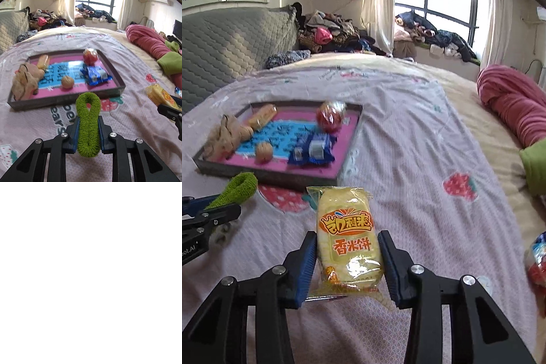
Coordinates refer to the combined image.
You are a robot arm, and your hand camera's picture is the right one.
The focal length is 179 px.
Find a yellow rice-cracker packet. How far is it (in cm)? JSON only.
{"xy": [350, 236], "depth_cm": 10.7}
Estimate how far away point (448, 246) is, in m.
0.174
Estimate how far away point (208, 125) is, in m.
0.379
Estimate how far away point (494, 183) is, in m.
0.250
